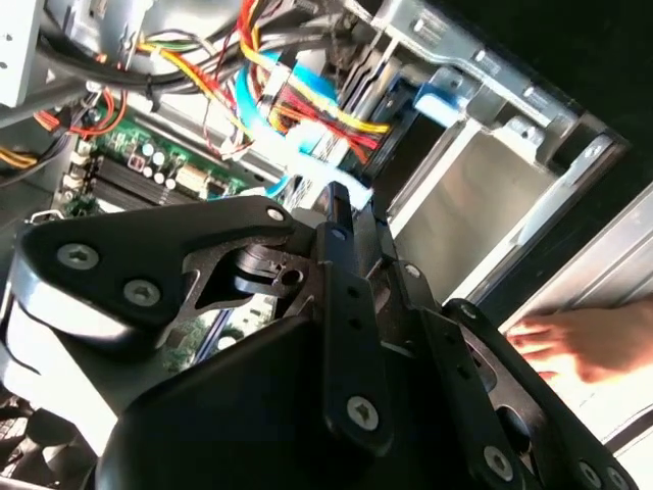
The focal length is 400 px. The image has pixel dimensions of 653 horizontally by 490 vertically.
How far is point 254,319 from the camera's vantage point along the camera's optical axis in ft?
1.270

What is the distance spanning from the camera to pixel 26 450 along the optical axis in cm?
30.1

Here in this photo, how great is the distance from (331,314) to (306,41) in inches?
7.20

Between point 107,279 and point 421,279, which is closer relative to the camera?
point 107,279

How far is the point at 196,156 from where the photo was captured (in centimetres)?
31.0

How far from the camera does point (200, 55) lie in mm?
278

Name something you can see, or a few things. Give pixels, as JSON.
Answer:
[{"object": "light blue cable", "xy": [305, 168]}]

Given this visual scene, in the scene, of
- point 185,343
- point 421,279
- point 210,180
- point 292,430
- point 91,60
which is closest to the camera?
point 292,430

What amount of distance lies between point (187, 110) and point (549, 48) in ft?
0.816

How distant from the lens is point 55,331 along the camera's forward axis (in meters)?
0.069

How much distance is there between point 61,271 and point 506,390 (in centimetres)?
10.0

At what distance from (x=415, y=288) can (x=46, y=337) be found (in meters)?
0.089

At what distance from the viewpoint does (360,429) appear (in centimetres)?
6.3

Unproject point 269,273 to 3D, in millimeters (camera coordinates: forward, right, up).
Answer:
(112, -15, -8)

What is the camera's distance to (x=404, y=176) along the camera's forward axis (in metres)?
0.171

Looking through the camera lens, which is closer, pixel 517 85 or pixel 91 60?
pixel 517 85

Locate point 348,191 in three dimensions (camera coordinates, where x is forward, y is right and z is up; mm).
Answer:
(148, 8, 19)

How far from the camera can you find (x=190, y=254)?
85mm
